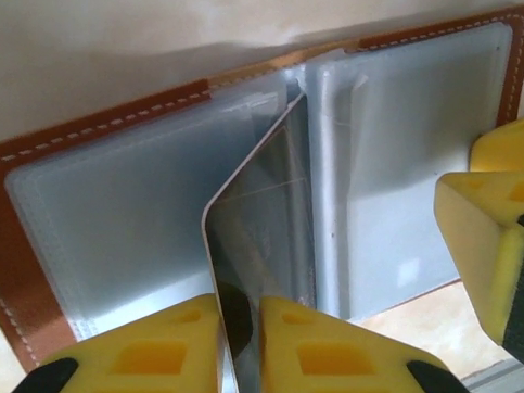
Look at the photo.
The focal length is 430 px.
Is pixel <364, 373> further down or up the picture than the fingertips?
Down
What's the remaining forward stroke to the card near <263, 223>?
10 millimeters
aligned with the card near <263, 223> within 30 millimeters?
Yes
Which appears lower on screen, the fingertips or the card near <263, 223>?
The fingertips
